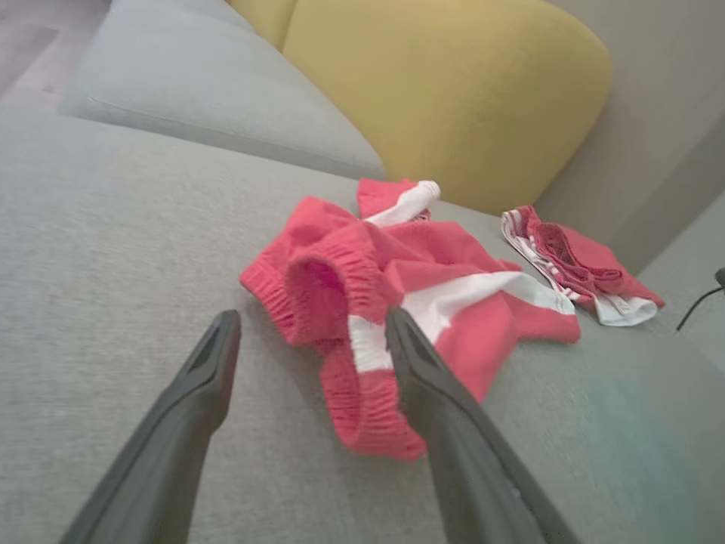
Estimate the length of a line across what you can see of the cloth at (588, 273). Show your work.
Physical size ≈ 20.8 cm
Endpoints: (505, 212), (648, 318)
Apparent size = √((648 - 505)² + (318 - 212)²) = 178 px
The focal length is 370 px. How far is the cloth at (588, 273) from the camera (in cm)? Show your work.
Distance = focal length × physical size / apparent size = 370 × 20.8 / 178 = 43.2 cm
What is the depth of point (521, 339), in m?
0.297
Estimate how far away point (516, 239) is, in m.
0.461
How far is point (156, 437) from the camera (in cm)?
6.7
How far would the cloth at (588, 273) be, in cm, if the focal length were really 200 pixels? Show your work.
Distance = focal length × physical size / apparent size = 200 × 20.8 / 178 = 23.4 cm
